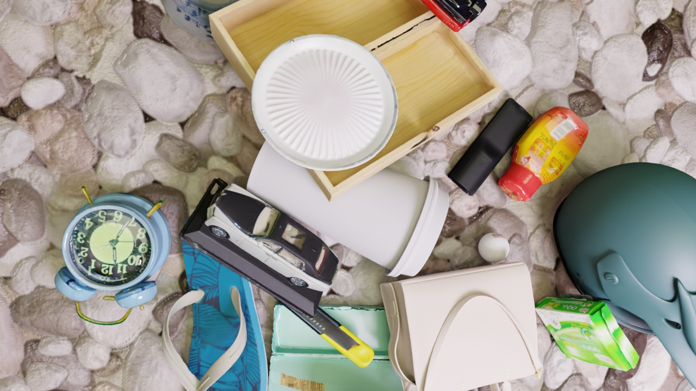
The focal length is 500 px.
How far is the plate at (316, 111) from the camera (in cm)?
53.2
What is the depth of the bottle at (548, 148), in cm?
67.3
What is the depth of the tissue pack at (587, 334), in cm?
66.3
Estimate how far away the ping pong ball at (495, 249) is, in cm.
67.3
